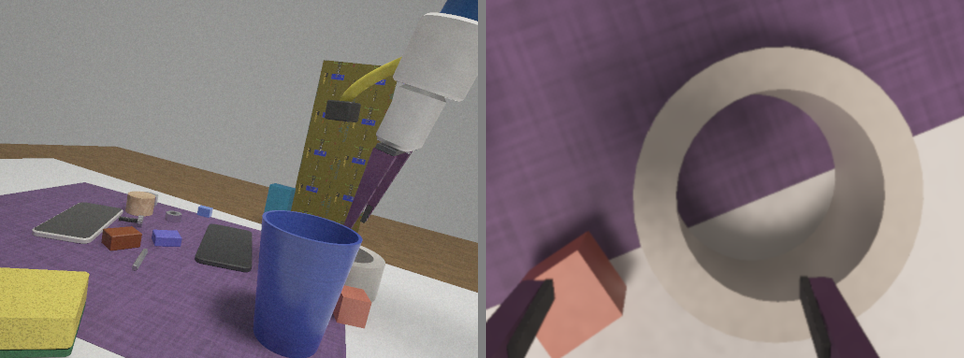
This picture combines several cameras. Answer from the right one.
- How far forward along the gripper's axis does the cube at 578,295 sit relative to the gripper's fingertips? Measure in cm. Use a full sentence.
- The forward distance from the fingertips along the tool axis to the cube at 578,295 is 5 cm.
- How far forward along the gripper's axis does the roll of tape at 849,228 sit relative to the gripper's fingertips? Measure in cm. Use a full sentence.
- The forward distance from the fingertips along the tool axis to the roll of tape at 849,228 is 7 cm.
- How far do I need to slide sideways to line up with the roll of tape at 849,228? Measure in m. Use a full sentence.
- The arm's lateral step to align the jaws with the roll of tape at 849,228 is 0.07 m to the right.
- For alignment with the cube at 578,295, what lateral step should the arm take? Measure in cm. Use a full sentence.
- The left/right gap between the gripper fingers and the cube at 578,295 measures 4 cm to the left.
